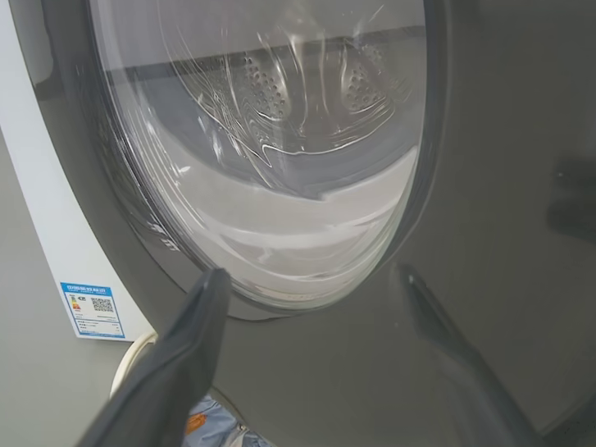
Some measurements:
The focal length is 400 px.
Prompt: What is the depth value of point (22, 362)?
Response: Maybe 58.5 centimetres.

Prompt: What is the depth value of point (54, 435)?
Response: Maybe 51.3 centimetres.

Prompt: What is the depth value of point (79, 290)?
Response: Maybe 54.1 centimetres.

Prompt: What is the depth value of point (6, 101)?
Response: Maybe 38.5 centimetres.

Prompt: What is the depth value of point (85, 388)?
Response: Maybe 56.3 centimetres.

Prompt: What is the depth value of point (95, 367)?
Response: Maybe 58.9 centimetres.

